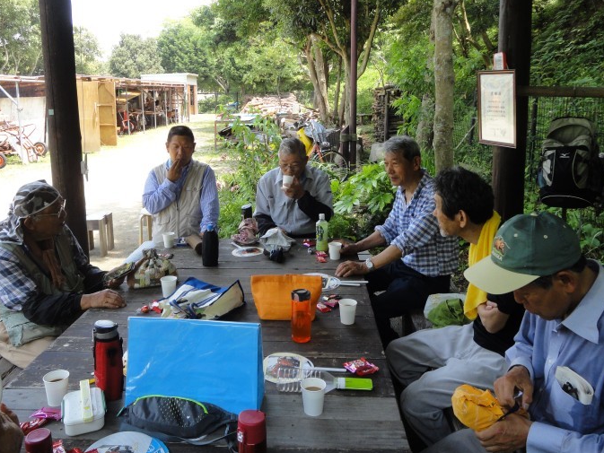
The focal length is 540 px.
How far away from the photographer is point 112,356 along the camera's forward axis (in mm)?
1880

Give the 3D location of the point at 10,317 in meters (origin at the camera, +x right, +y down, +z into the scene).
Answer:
(-1.52, 0.48, 2.81)

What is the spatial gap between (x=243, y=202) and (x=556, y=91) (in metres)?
4.42

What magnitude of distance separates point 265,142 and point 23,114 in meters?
12.1

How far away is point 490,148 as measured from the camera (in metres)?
7.48

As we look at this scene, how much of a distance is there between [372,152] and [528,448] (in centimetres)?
1062

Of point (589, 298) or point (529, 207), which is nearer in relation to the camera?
point (589, 298)

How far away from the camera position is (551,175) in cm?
335

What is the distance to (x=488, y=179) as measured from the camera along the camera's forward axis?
7517mm

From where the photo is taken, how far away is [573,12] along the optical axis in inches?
555

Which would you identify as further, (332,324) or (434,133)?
(434,133)

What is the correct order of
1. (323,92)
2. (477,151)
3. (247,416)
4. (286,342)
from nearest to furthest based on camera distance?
(247,416) → (286,342) → (477,151) → (323,92)

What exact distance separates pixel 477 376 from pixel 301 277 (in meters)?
0.90

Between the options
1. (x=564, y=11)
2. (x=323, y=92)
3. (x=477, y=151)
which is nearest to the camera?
(x=477, y=151)

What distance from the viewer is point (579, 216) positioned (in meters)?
5.43

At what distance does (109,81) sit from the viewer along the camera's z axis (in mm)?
19329

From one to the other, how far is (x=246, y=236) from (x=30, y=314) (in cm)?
170

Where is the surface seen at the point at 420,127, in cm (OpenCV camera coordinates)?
(181, -151, 829)

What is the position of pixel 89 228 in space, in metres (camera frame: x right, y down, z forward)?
(-2.74, 0.02, 6.97)

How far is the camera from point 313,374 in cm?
209

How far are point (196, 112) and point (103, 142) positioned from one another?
2225 centimetres

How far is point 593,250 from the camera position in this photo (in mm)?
5225

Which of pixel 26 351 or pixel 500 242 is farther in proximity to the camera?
pixel 26 351
